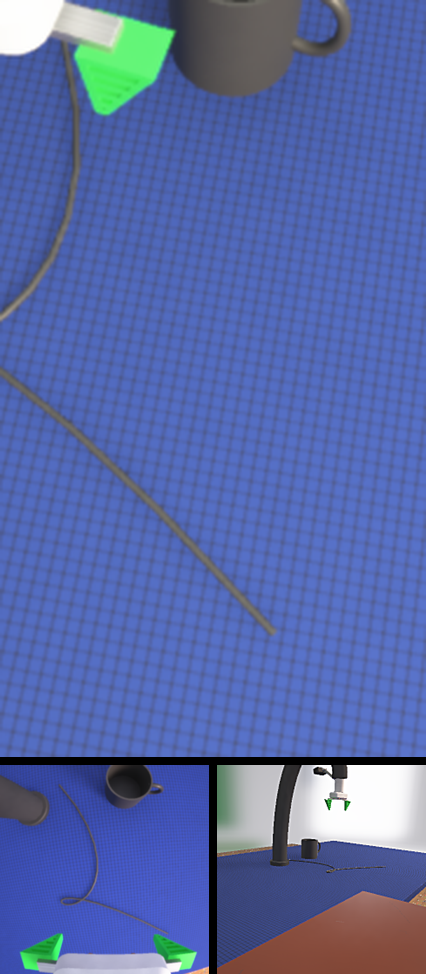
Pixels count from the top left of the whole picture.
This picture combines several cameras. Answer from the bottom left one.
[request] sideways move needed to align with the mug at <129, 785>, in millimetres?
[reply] Approximately 60 mm right.
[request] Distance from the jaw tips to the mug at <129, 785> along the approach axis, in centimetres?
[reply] About 25.8 cm.
